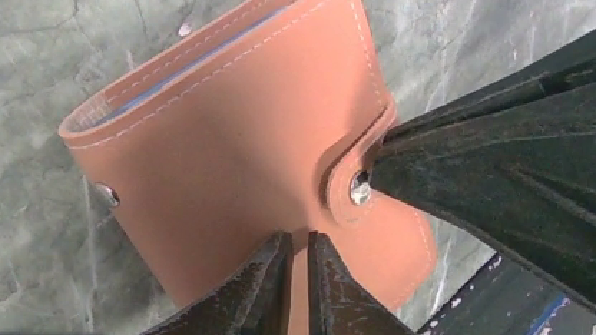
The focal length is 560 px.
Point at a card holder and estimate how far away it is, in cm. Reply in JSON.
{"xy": [232, 139], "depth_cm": 12.7}
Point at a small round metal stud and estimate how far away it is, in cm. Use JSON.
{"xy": [360, 189], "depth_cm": 15.4}
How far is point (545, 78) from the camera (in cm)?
12.3
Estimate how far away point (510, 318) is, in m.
0.267
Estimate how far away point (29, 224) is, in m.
0.125
